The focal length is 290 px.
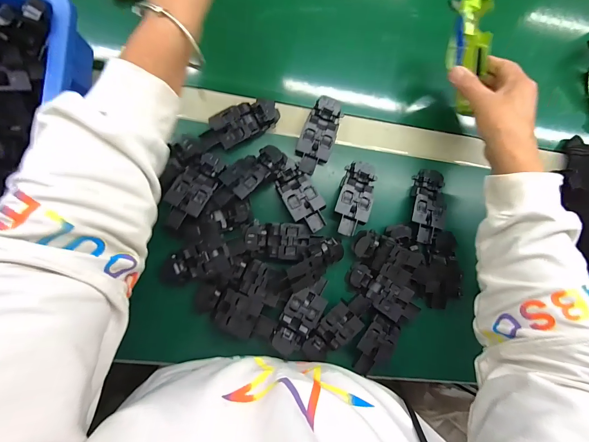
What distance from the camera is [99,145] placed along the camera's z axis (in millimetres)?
225

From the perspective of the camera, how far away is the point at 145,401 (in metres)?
0.220

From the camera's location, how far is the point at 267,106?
0.364 m

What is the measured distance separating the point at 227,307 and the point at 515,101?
1.294 ft

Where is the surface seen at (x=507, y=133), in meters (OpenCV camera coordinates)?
(0.223, -0.091, 0.289)

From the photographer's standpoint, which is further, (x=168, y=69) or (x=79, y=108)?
(x=168, y=69)

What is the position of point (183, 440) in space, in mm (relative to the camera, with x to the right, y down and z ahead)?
(-71, 141, 199)

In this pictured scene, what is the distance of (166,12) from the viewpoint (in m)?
0.242

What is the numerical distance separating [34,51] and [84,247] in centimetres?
22.7

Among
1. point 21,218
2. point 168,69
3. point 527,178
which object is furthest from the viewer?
point 527,178

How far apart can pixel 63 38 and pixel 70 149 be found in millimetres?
157

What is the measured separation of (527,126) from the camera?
0.288 meters

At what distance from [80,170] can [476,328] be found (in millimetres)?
413

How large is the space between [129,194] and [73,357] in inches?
4.59

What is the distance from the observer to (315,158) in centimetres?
36.9

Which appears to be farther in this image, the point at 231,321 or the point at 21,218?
the point at 231,321

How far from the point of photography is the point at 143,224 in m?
0.258

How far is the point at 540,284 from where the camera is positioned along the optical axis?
26.4 cm

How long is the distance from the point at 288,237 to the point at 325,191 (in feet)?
0.267

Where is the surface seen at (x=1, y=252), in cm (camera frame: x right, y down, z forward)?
(-18.6, 2.0, 19.9)

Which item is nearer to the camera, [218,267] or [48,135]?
[48,135]

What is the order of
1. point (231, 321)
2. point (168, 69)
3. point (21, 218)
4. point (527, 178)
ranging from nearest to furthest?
1. point (21, 218)
2. point (168, 69)
3. point (527, 178)
4. point (231, 321)

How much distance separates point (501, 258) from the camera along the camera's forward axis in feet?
0.957
